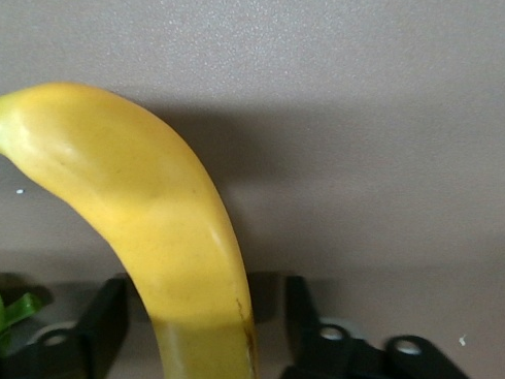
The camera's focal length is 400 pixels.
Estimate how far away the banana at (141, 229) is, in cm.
12.4
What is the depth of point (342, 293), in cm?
15.7
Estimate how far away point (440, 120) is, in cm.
14.7
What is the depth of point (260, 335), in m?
0.159
